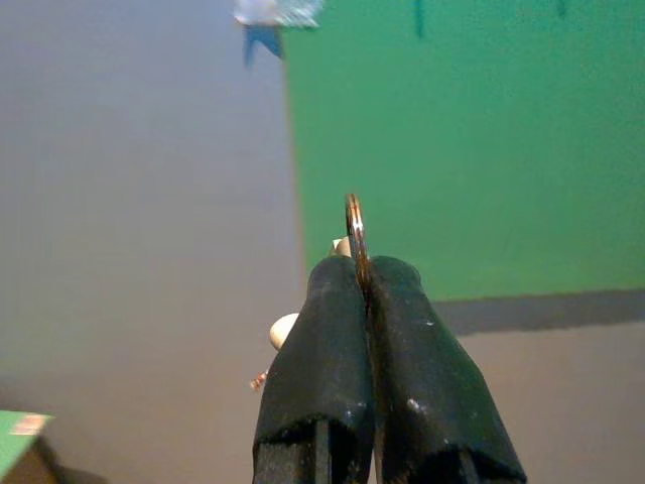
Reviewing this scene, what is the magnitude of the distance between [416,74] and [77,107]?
0.908 feet

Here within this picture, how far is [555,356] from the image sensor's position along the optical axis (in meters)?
0.454

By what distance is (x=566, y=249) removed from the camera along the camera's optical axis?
15.02 inches

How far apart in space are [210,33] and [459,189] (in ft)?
0.774

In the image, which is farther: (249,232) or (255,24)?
(249,232)

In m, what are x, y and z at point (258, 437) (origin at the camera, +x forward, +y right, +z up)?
(0.060, -0.010, -0.028)

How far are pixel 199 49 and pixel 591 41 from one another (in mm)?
296

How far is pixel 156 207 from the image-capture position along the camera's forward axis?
380 millimetres

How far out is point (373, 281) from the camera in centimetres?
8.5

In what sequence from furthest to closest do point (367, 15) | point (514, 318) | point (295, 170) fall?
point (514, 318)
point (295, 170)
point (367, 15)

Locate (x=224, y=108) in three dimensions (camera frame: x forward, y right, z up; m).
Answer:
(0.333, -0.082, 0.111)

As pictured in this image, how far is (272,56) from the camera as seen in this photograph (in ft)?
1.029

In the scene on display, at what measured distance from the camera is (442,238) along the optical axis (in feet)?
1.234

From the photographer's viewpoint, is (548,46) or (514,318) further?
(514,318)

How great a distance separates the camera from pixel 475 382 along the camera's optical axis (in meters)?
0.062

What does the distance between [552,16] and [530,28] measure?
16 mm

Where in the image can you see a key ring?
(354, 223)

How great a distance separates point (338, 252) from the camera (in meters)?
0.111
